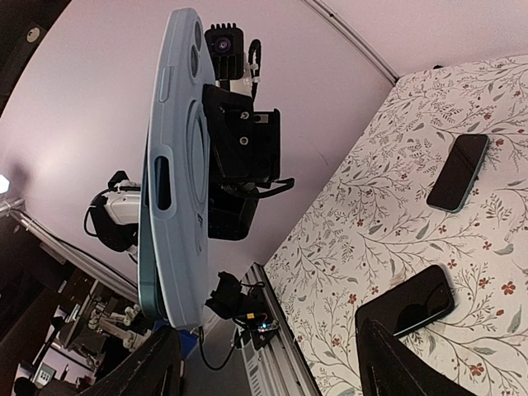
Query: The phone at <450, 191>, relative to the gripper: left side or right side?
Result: right
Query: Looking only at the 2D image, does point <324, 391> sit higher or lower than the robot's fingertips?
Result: lower
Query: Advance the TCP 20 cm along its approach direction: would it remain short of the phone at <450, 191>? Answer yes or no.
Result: yes
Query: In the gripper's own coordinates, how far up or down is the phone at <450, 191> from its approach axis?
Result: down 6.2 cm
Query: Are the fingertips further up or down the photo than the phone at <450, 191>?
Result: down
